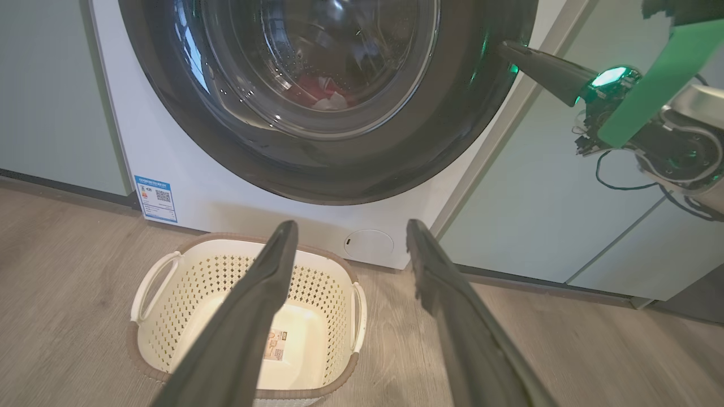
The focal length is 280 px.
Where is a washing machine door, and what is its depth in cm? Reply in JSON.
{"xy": [452, 113], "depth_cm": 39.0}
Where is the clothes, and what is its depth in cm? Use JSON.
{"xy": [323, 94], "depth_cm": 43.2}
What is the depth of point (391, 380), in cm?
50.8
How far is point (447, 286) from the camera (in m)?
0.074
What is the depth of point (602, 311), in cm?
82.5
